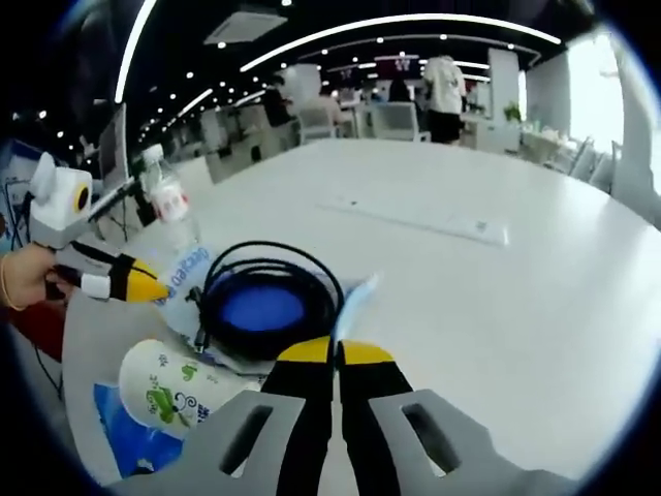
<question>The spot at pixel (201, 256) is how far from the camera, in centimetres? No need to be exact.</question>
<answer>approximately 21 centimetres</answer>
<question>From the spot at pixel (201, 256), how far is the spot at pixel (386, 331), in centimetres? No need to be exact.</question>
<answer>approximately 20 centimetres</answer>
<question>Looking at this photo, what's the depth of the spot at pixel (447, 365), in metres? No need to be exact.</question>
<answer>approximately 0.12 metres</answer>
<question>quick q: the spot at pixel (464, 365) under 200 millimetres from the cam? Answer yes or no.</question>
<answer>yes</answer>
